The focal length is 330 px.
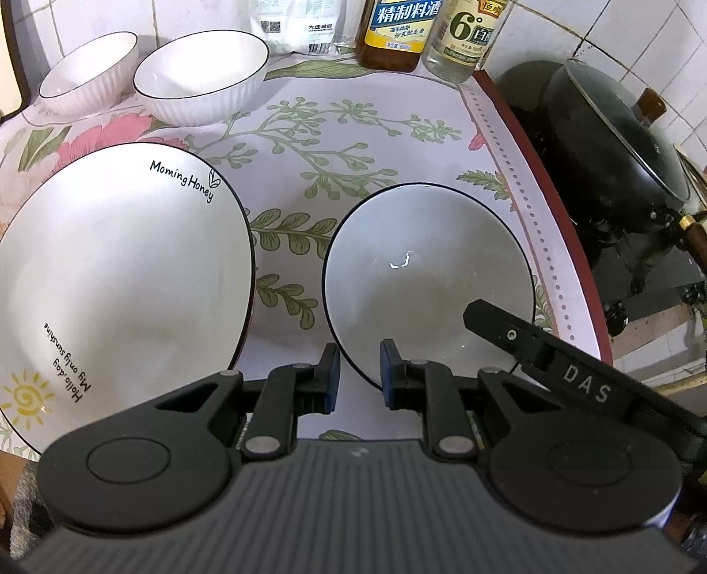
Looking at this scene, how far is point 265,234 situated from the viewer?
8.82 inches

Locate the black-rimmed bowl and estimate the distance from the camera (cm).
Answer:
(424, 274), 19.7 cm

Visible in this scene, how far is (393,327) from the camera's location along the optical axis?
0.19 m

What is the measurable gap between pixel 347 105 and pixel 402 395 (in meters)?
0.29

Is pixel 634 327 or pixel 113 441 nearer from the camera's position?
pixel 113 441

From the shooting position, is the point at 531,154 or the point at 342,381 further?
the point at 531,154

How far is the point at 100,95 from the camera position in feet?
0.68

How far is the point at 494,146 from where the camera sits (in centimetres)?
32.5

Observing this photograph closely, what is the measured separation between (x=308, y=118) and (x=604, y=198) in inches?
13.48

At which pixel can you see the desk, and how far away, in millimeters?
(354, 146), 276 millimeters

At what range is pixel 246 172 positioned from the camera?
242 millimetres

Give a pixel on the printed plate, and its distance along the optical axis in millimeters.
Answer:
[119, 283], 185 millimeters

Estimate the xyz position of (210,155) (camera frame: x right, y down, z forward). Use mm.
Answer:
(-121, -96, 243)

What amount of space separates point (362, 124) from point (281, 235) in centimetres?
14.3

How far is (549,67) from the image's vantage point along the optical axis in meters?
0.39

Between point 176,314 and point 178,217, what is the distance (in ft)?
0.21

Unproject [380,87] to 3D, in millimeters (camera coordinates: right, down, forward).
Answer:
(27, -203, 324)

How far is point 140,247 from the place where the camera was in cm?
19.3

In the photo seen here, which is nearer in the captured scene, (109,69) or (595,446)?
(595,446)

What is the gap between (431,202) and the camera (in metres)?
0.18
